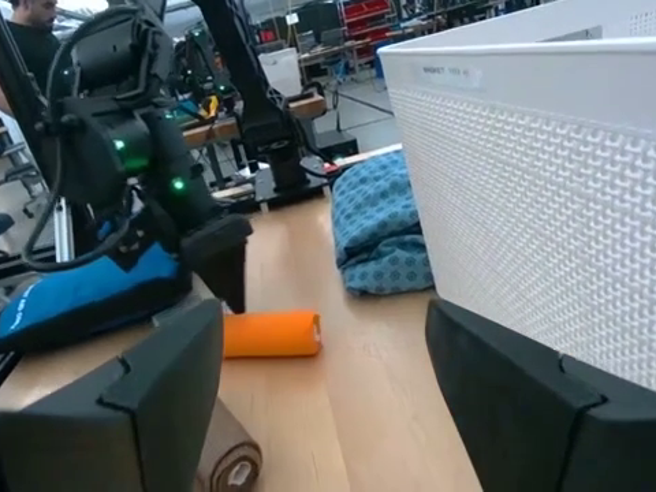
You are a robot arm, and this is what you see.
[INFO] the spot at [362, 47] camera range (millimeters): 5347
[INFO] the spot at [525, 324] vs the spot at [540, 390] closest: spot at [540, 390]
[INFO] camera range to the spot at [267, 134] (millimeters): 679
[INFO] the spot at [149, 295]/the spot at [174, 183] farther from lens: spot at [149, 295]
